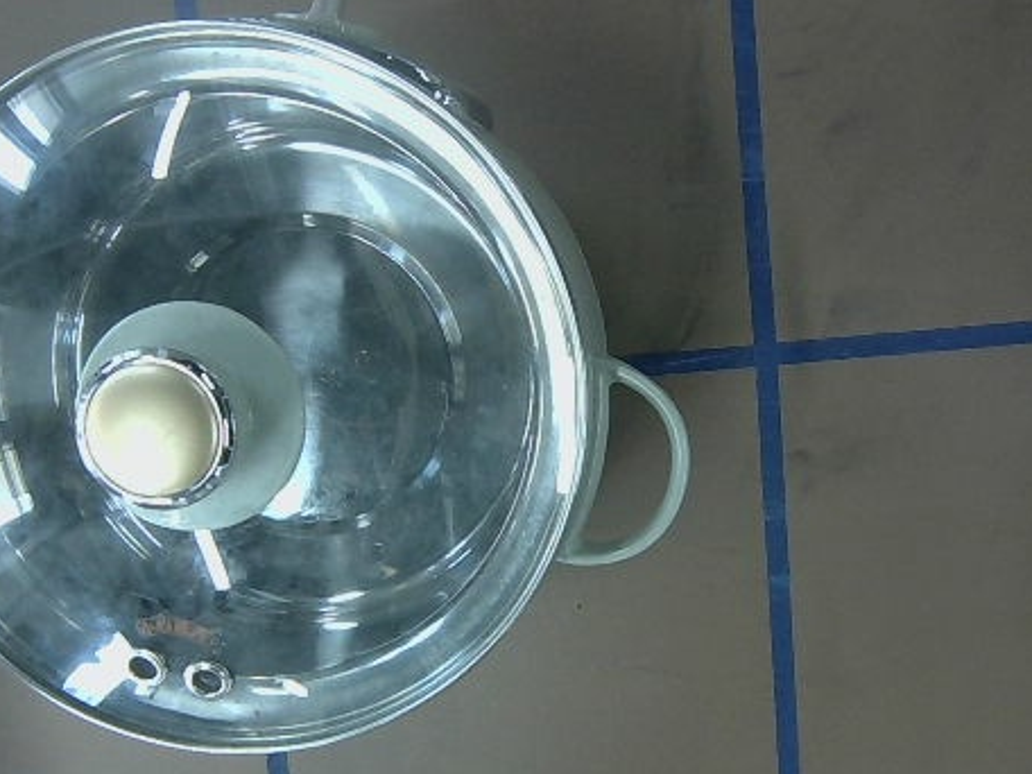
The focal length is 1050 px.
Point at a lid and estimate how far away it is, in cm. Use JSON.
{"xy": [179, 173], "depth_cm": 36.8}
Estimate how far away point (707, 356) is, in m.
0.467
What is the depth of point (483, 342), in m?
0.380
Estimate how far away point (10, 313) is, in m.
0.372
